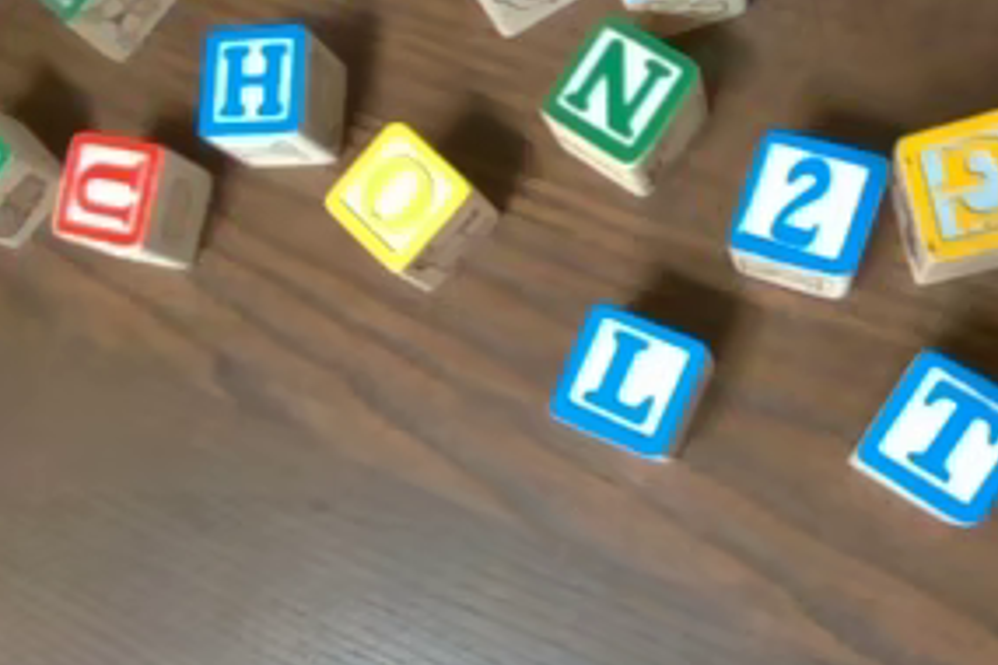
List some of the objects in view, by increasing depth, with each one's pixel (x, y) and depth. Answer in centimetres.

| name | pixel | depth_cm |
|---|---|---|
| wooden letter block | [803, 218] | 26.5 |
| wooden letter block | [628, 383] | 27.4 |
| wooden letter block | [625, 103] | 27.8 |
| wooden letter block | [397, 197] | 29.4 |
| wooden letter block | [138, 201] | 31.6 |

